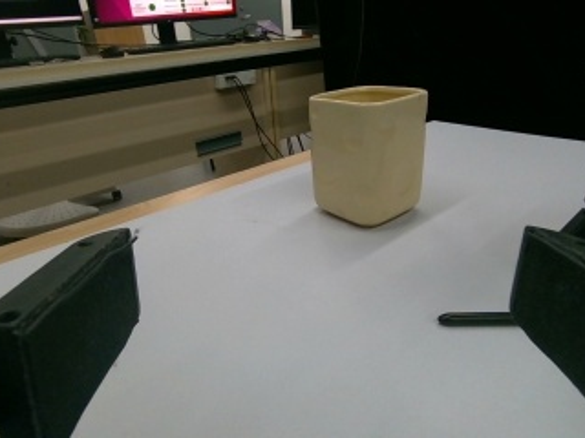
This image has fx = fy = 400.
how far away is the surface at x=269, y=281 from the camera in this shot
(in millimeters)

Approximately 289 millimeters.

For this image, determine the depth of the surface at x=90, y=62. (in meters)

Approximately 1.201 meters.

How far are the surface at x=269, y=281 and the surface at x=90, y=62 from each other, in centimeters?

Approximately 122.0 centimeters.

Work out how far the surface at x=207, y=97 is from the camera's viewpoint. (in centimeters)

Approximately 150.3 centimeters.

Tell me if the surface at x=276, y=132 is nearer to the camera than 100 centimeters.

No.

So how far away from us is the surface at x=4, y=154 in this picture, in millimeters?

Approximately 1172 millimeters.

